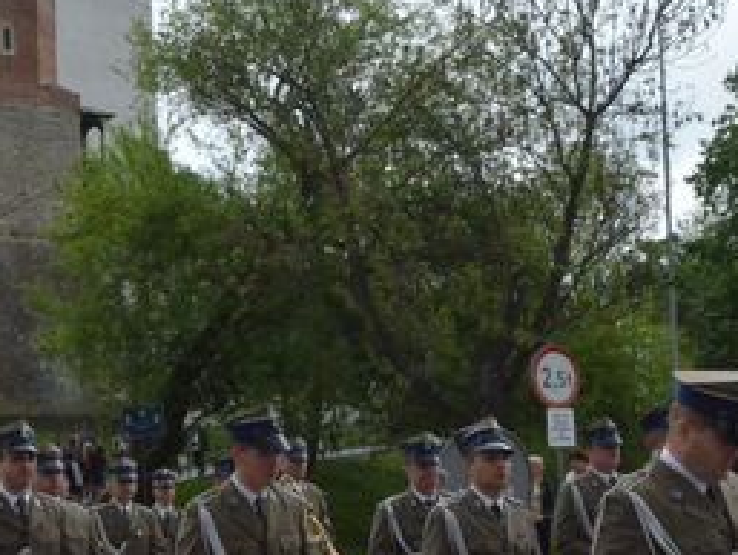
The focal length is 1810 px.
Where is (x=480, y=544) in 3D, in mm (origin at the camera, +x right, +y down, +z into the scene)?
(572, 1364, 9230)

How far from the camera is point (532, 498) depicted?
1871 cm

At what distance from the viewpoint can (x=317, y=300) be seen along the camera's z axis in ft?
138

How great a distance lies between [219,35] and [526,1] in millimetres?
7172

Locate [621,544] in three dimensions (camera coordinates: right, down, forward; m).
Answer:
(0.80, 0.85, 5.75)

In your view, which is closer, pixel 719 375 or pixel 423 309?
pixel 719 375

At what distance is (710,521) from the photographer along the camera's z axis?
584 cm

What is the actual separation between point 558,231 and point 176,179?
14973 mm

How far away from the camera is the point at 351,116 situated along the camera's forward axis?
3410cm

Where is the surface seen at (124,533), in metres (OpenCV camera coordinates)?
(-2.11, 2.21, 15.63)

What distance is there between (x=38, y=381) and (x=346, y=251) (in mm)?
29188

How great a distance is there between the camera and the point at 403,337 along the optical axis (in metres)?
34.2

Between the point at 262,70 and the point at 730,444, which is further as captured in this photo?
the point at 262,70

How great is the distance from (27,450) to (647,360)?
3909cm

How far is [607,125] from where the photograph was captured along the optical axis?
30338 millimetres

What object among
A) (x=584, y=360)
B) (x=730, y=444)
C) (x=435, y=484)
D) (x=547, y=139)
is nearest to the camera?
(x=730, y=444)

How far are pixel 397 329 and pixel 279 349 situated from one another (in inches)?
407

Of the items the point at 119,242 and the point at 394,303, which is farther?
the point at 119,242

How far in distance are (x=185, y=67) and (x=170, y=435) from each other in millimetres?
13965

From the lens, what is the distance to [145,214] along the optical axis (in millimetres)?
44385

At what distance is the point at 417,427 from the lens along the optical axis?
4232 cm

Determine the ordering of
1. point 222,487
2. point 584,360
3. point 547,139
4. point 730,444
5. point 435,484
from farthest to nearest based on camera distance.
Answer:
point 584,360 > point 547,139 > point 435,484 > point 222,487 > point 730,444

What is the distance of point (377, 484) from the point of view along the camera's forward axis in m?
51.4
